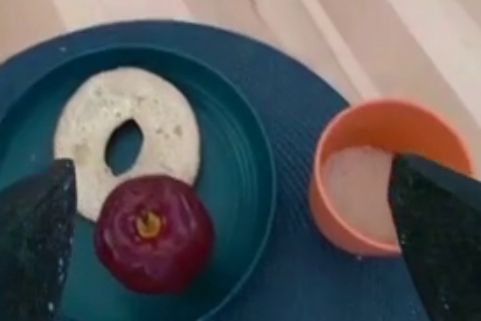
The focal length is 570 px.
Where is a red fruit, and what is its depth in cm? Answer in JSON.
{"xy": [157, 221], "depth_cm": 30.3}
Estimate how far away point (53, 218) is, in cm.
9.1
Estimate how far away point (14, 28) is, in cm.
45.9
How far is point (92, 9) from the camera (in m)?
0.459
